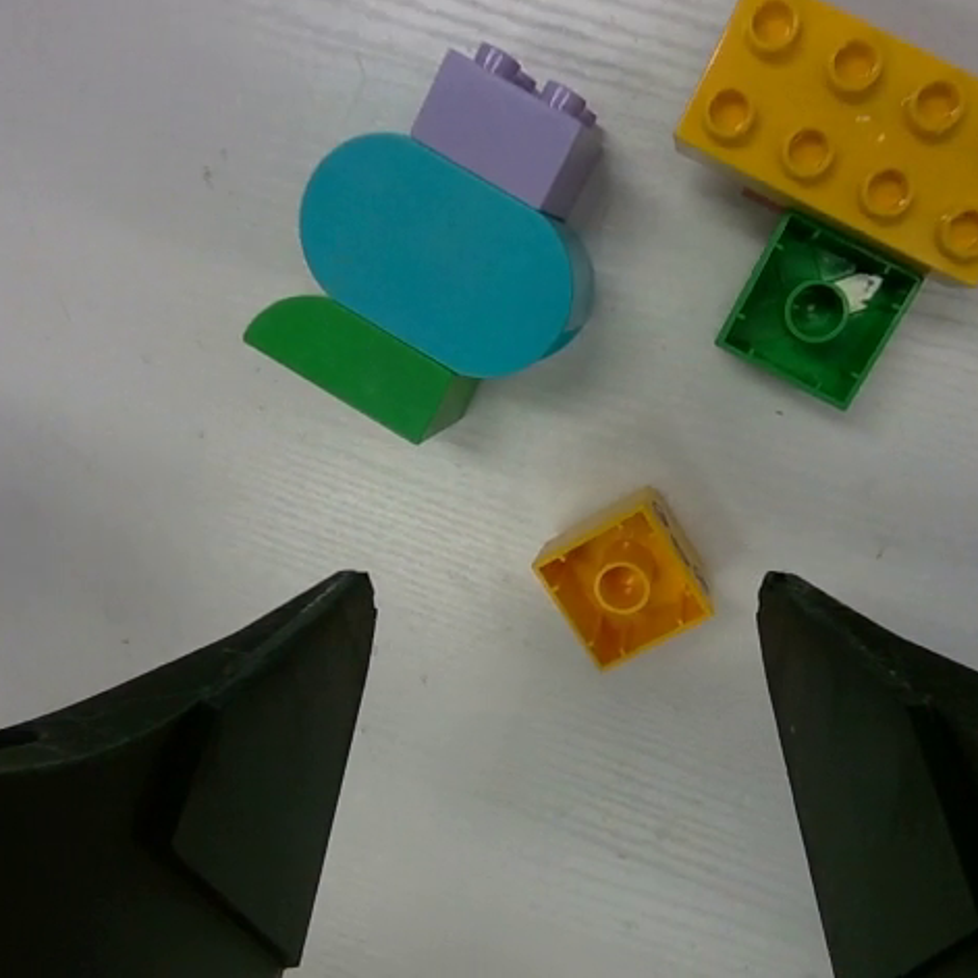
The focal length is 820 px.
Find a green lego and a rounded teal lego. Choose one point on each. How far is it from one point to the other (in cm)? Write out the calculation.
Green lego: pixel (331, 345), depth ≈ 18.1 cm
Rounded teal lego: pixel (478, 281), depth ≈ 17.1 cm
Difference in the image plane ≈ 3.6 cm
Depth difference = 18.1 - 17.1 = 1.0 cm
Total distance = sqrt(difference in the image plane^2 + depth difference^2) = sqrt(3.6^2 + 1.0^2) = 3.7 cm
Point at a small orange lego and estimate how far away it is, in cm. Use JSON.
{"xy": [621, 574], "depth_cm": 19.7}
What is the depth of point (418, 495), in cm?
21.9
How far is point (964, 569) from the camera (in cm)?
19.8
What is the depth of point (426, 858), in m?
0.246
